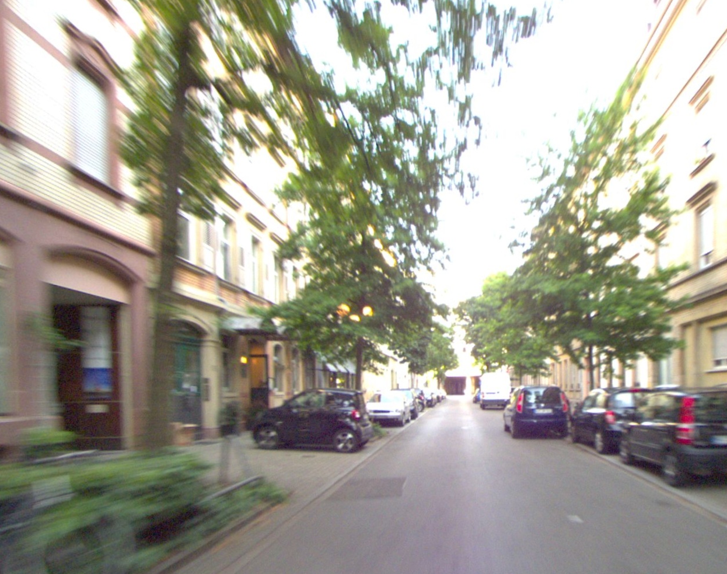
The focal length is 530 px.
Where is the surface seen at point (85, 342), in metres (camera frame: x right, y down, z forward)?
(-5.88, 1.34, 12.82)

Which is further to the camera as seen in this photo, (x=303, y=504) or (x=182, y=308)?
(x=182, y=308)

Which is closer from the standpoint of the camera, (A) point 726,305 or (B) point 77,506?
(B) point 77,506

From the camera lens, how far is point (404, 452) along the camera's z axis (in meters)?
13.4

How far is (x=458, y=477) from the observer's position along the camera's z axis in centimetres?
913

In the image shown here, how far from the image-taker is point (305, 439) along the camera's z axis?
1268 cm

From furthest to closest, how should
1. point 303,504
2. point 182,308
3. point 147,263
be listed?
point 182,308 > point 303,504 > point 147,263

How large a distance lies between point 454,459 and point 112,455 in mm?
7556

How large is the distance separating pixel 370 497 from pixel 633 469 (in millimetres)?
4954

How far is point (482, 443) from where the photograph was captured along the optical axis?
1375cm

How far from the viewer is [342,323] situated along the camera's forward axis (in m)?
18.9

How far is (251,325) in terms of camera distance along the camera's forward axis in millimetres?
16236

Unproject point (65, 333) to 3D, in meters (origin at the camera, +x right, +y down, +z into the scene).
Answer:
(-6.30, 1.16, 12.92)

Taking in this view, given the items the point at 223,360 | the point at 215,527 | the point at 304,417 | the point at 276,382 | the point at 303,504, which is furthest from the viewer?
the point at 276,382

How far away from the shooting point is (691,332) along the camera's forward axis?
17057 millimetres

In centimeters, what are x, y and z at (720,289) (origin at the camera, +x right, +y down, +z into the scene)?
(1073, -8, 1467)

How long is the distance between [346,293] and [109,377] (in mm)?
6321

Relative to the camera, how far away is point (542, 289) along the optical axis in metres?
14.5

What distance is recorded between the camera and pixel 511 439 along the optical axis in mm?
14491

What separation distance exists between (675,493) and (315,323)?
9986 mm

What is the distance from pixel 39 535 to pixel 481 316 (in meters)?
14.2

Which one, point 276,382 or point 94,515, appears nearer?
point 94,515

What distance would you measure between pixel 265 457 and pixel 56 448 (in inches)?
173
